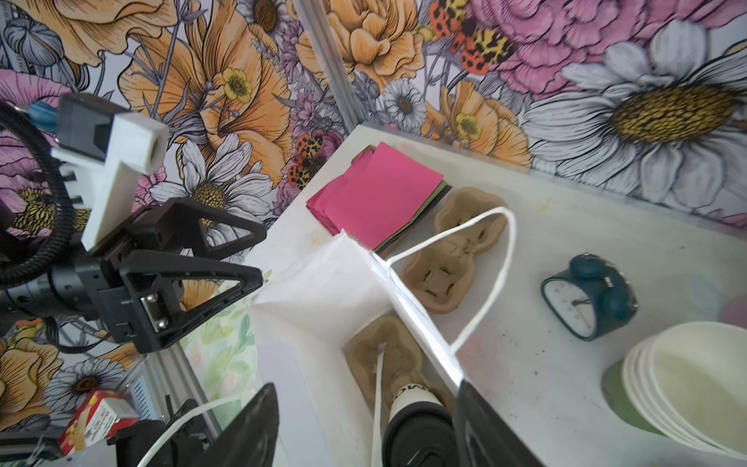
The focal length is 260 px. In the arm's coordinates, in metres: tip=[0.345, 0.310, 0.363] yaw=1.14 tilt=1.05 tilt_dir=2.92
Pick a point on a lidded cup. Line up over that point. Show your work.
Lidded cup: pixel (418, 437)
Going straight down, the gripper lands at: (431, 409)
Gap right in the image ≈ -0.014 m
Gap up in the image ≈ -0.022 m
Image right, in the arm's axes = (cos(yaw), sin(yaw)) = (cos(1.14), sin(1.14)) = (0.418, 0.909)
Image up, in the arm's axes = (-sin(yaw), cos(yaw)) = (-0.909, 0.418)
Move = gap right · image right + gap up · image up = -0.014 · (0.418, 0.909) + (-0.022) · (-0.909, 0.418) = (0.014, -0.022) m
Target = tip + move = (0.345, 0.310) + (0.014, -0.022) = (0.359, 0.288) m
Distance to move = √(0.014² + (-0.022)²) = 0.026 m
Lined up before the move (within 0.02 m)? 0.026 ≥ 0.02, so no
